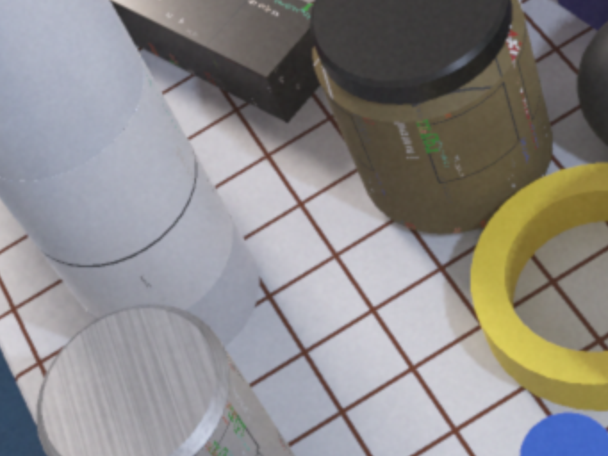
sensor-to-box at 195,8 distance (inches): 29.7
sensor-to-spot at 22,88 distance (inches): 21.0
sensor-to-spot at 216,298 distance (inches): 26.1
sensor-to-spot at 65,184 distance (inches): 22.5
sensor-to-spot at 487,244 distance (inches): 25.6
sensor-to-spot at 450,161 distance (inches): 25.0
distance from camera to the spot at 38,216 (inches): 23.3
estimated depth of the spot at 209,316 (inches): 26.3
